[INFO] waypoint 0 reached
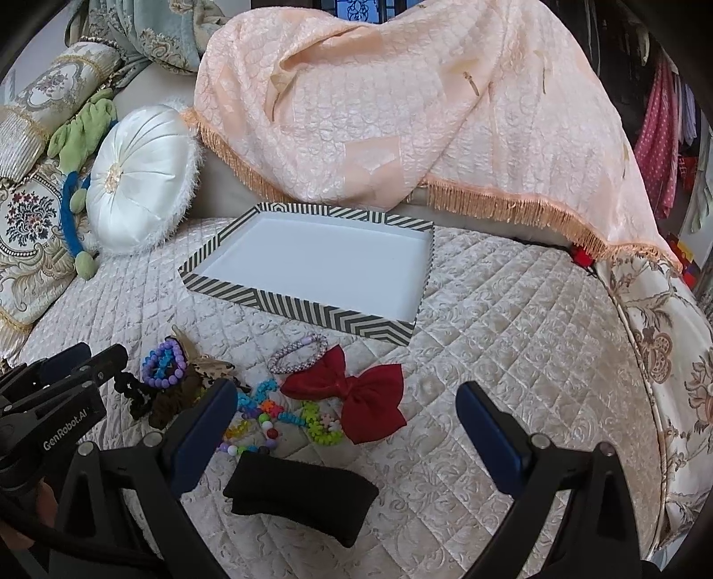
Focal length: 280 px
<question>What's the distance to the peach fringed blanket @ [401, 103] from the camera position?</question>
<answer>36.7cm.</answer>
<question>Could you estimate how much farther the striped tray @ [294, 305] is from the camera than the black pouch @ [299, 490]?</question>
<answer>14.6cm.</answer>
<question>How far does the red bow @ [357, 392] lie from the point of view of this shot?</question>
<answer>22.1cm.</answer>
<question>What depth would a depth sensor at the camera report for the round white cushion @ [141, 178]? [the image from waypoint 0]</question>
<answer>39.7cm.</answer>
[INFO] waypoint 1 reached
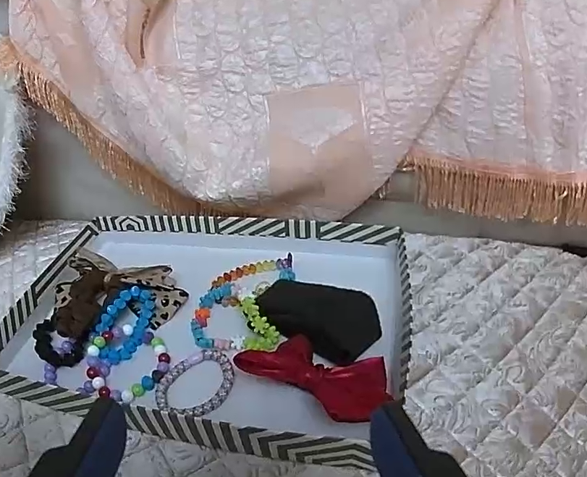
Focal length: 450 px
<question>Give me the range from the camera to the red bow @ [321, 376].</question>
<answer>27.9cm.</answer>
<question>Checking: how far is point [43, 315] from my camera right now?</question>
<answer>37.0cm.</answer>
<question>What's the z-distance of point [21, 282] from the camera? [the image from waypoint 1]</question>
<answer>44.1cm.</answer>
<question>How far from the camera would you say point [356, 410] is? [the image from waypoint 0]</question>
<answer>20.4cm.</answer>
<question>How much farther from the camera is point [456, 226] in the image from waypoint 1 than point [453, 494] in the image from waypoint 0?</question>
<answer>29.1cm.</answer>
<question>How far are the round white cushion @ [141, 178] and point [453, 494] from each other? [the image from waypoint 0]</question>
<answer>68.7cm.</answer>
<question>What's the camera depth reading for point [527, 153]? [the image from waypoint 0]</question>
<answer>33.0cm.</answer>
